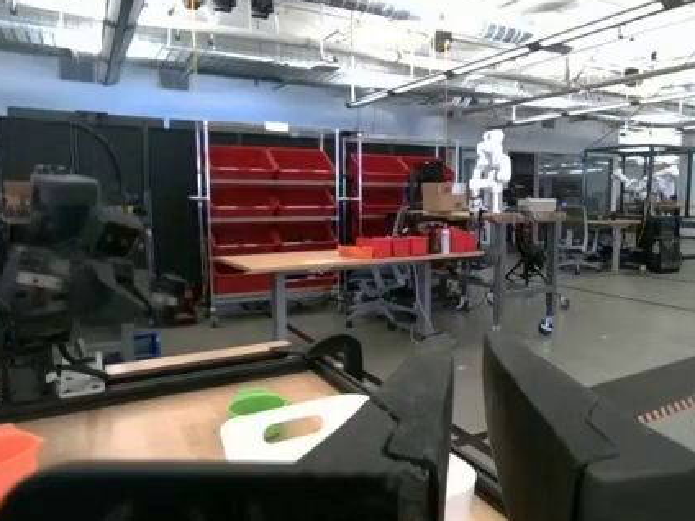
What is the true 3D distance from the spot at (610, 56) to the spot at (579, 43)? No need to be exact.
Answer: 46 cm
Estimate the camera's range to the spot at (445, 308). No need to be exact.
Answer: 463 cm
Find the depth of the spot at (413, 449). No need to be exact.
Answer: 6 cm
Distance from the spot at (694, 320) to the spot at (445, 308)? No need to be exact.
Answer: 210 cm
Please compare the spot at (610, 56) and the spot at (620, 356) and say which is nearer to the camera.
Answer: The spot at (620, 356)
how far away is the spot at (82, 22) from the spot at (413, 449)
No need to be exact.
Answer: 535 cm
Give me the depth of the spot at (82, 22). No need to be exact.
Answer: 456 cm
